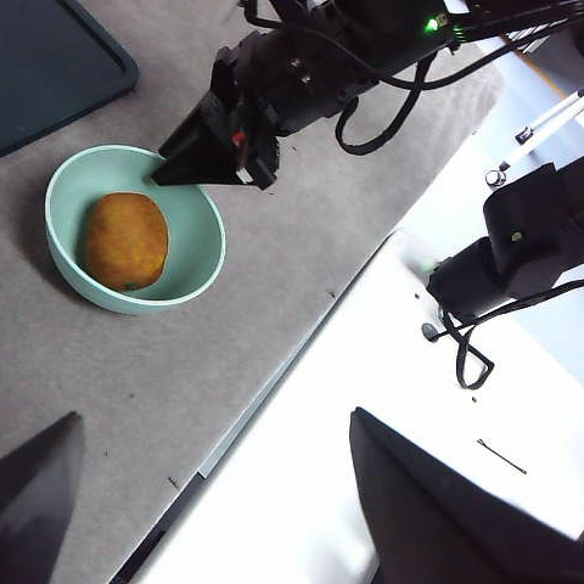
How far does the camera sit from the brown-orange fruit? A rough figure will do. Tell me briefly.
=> The brown-orange fruit is at a depth of 36cm.
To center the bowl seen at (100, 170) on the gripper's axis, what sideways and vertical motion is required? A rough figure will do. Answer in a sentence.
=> The in-plane displacement between the gripper axis and the bowl amounts to 8cm left and 2cm up.
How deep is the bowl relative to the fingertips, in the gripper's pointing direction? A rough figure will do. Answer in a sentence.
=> For the fingertips to be even with the bowl, the arm must advance 28cm.
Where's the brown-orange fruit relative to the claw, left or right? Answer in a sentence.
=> Horizontally, the brown-orange fruit is offset from the gripper to the left.
